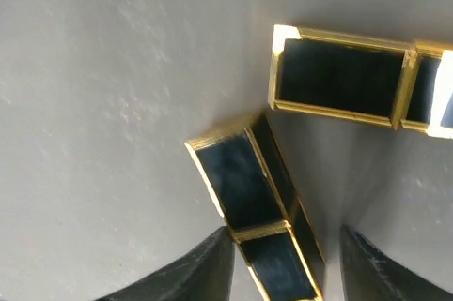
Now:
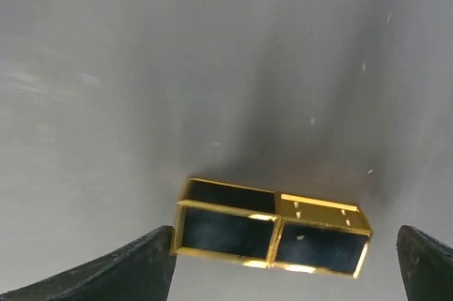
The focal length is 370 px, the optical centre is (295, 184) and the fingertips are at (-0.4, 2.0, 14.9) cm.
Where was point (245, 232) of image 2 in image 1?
[364, 73]
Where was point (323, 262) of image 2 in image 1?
out of view
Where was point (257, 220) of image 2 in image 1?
[382, 54]
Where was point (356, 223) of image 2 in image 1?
out of view
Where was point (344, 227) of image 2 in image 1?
out of view
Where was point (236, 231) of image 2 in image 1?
[351, 73]
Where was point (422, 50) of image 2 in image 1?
out of view
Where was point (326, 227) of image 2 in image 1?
out of view
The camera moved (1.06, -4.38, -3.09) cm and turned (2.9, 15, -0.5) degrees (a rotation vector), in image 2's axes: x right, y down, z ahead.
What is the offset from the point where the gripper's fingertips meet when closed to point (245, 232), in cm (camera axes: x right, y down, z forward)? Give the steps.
Match in image 1: (364, 73)
Lens distortion: small
With the camera's turn undone = (364, 73) rotated by (-2.9, -15, 0.5) degrees = (267, 95)
Disparity in y = 95 - 232 = -137 px
Pixels from centre = 95 - 184 = -89 px
Depth = (focal length × move down - pixels from centre × move ahead) / disparity = (370 × (-4.38) - (-89) × (-3.09)) / (-137) = (-1620.6 - 275.01) / (-137) = -1895.61 / (-137) = 13.8 cm
Right of the camera = (x - centre x) × depth / focal length = (245 - 295) × 13.8 / 370 = -1.9 cm
Down from the camera = (y - centre y) × depth / focal length = (232 - 184) × 13.8 / 370 = 1.8 cm
Offset = (right, down, depth) - fingertips = (-1.9, 1.8, 13.8) - (-0.4, 2.0, 14.9) = (-1.5, -0.2, -1.1) cm
Would the fingertips close on that exact spot? yes
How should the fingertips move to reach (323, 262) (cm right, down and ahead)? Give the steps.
Match in image 1: out of view, so can't triangulate
Depth ≈ 14.6 cm
Right of the camera = (x - centre x) × depth / focal length = (323 - 295) × 14.6 / 370 = 1.1 cm
Down from the camera = (y - centre y) × depth / focal length = (262 - 184) × 14.6 / 370 = 3.1 cm
Offset = (right, down, depth) - fingertips = (1.1, 3.1, 14.6) - (-0.4, 2.0, 14.9) = (1.5, 1.1, -0.3) cm
Would the fingertips close on that exact spot? yes
